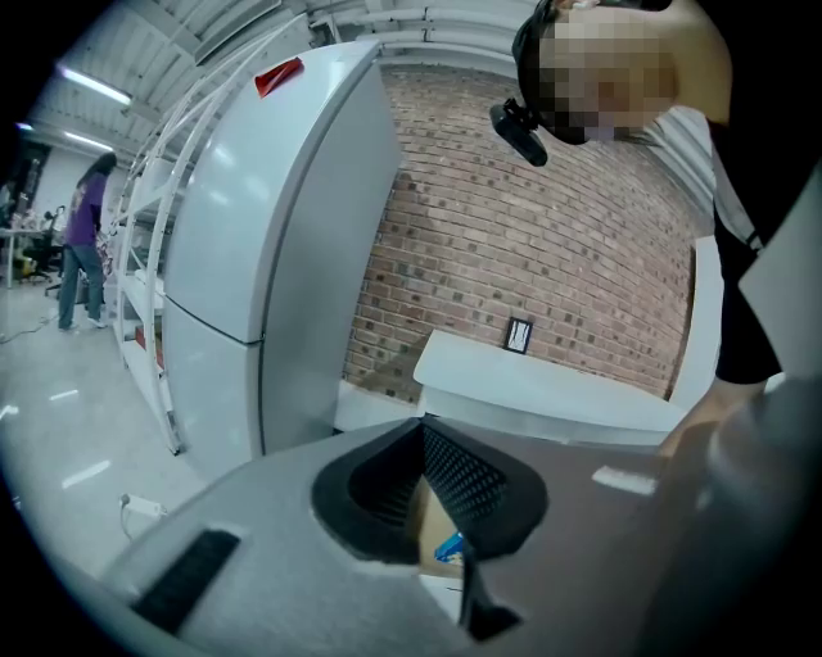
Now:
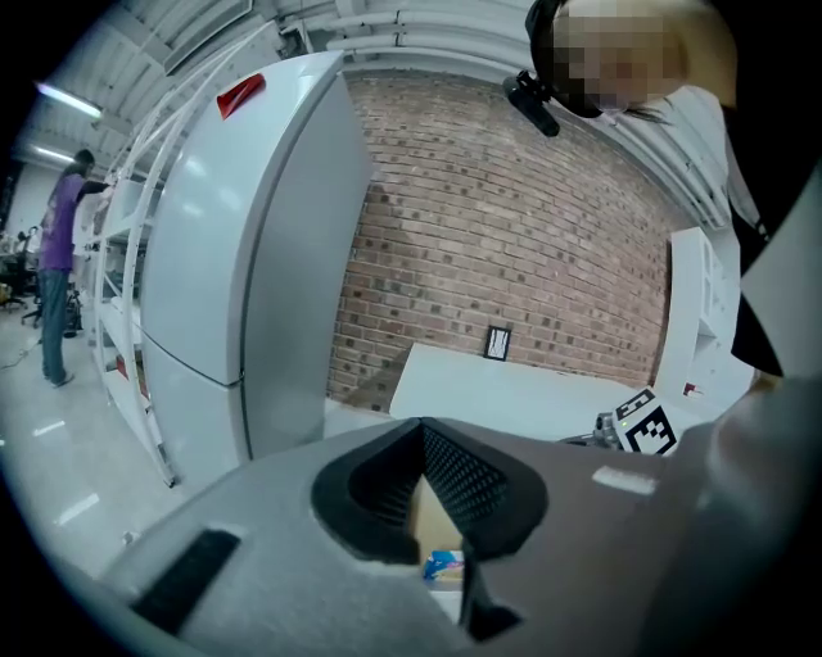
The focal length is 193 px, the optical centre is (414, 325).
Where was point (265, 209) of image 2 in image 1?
[301, 178]
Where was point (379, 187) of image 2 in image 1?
[407, 175]
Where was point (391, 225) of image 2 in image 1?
[417, 212]
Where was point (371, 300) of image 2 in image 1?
[394, 285]
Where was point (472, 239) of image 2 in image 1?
[497, 229]
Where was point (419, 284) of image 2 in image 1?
[442, 271]
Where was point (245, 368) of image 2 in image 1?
[267, 331]
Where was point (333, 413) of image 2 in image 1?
[347, 396]
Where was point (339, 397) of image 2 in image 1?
[355, 379]
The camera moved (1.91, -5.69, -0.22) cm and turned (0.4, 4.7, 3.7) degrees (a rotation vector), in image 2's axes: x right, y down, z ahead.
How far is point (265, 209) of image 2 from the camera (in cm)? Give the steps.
Match in image 1: (301, 178)
Lens distortion: too large to triangulate
Depth ≈ 29.2 cm
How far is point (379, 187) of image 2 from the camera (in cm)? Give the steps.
Match in image 1: (407, 175)
Lens distortion: too large to triangulate
Depth ≈ 80.5 cm
